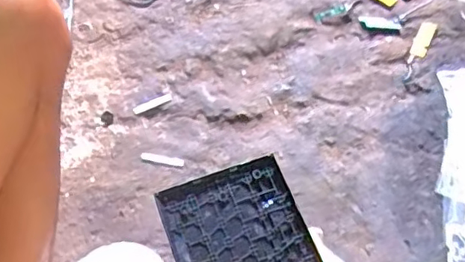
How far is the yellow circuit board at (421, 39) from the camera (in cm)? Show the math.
Opposite edges: (431, 22), (415, 56)
Real size: about 6.4 cm
Size in the image = sqrt((431 - 415)^2 + (56 - 22)^2) = 38 px
Focal length: about 550 px
Depth = focal length * real size / size in the image = 550 * 6.4 / 38 = 92.6 cm
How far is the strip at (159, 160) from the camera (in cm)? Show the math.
Opposite edges: (140, 156), (184, 164)
Real size: about 6.6 cm
Size in the image = sqrt((184 - 140)^2 + (164 - 156)^2) = 45 px
Depth = focal length * real size / size in the image = 550 * 6.6 / 45 = 80.7 cm
